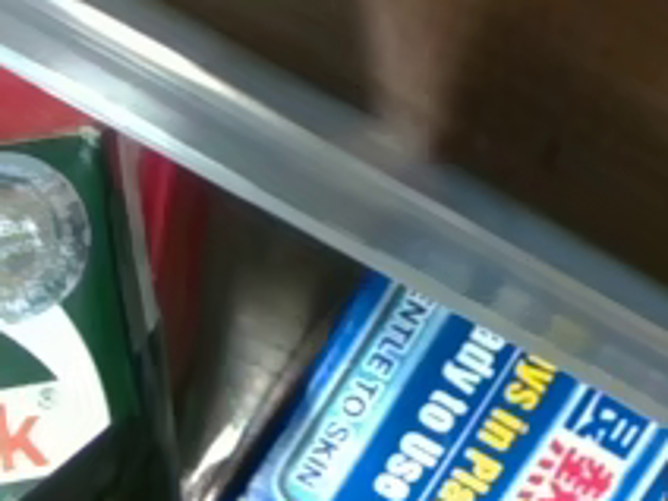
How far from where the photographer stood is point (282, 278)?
178mm

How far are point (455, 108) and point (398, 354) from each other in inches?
1.76

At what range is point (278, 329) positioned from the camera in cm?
18.1

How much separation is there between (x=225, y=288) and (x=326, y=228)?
0.336ft

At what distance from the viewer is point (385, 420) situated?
15.3 centimetres

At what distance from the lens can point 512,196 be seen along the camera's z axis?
0.17 m

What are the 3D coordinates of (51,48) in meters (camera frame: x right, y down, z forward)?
(-0.021, -0.015, 0.076)

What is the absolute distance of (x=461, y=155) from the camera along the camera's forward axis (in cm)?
17.2

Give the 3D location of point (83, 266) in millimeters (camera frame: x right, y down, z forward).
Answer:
(-27, 1, 115)

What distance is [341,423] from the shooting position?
153mm

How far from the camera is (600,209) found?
0.566 ft

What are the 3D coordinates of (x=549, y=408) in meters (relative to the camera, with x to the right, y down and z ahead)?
(0.032, 0.023, 0.150)

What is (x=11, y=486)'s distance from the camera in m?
0.12

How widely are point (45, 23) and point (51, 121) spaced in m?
0.06

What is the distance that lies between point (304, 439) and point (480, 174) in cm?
5.3

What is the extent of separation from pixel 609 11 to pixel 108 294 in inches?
3.77

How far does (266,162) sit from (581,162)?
0.339 feet

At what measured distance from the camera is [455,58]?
16.8 centimetres
